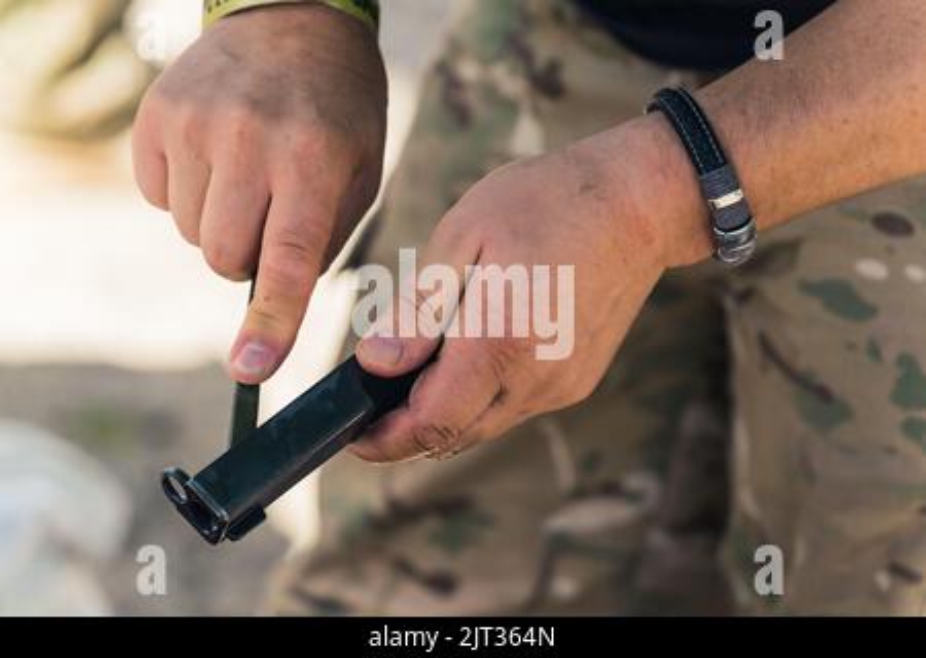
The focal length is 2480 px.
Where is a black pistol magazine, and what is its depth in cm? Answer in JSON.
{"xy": [282, 451], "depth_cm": 97.1}
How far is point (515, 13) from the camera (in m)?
1.267
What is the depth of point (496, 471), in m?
1.301
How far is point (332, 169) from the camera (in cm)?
106.3
